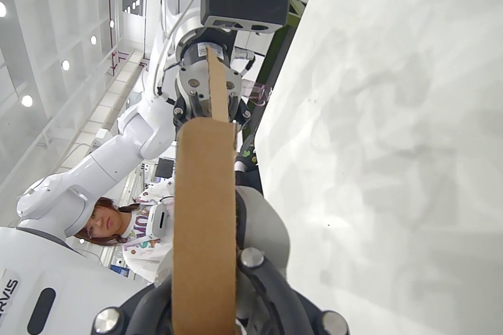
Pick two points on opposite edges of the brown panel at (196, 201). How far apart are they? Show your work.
True size ≈ 2.1 cm
Endpoints: (175, 201), (234, 202)
Size in the image = √((234 - 175)² + (202 - 201)²) = 59 px
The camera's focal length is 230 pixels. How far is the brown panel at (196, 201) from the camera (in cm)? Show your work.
Distance from the camera = focal length × true size / size in the image = 230 × 2.1 / 59 = 8.2 cm
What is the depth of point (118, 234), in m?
0.966
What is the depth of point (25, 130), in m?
4.199
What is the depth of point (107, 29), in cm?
568.7
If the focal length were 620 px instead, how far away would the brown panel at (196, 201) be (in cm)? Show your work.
Distance from the camera = focal length × true size / size in the image = 620 × 2.1 / 59 = 22.1 cm
